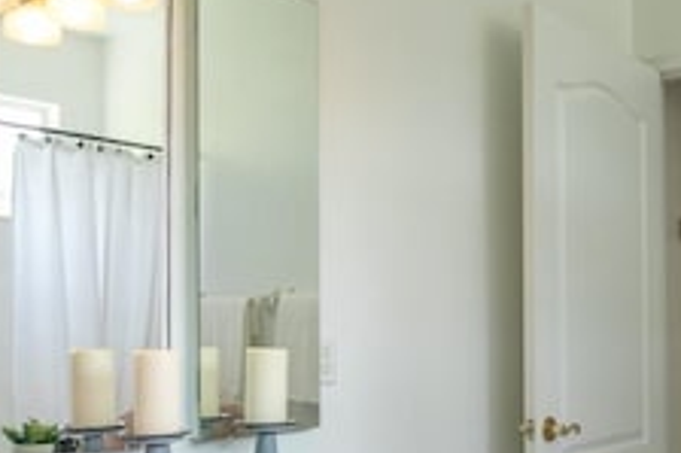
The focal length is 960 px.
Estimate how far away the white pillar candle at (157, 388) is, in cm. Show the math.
Edges: (156, 347), (158, 437)
Physical size: about 14.7 cm
Apparent size = sqrt((158 - 156)^2 + (437 - 347)^2) = 90 px
Depth = focal length * physical size / apparent size = 960 * 14.7 / 90 = 156.8 cm
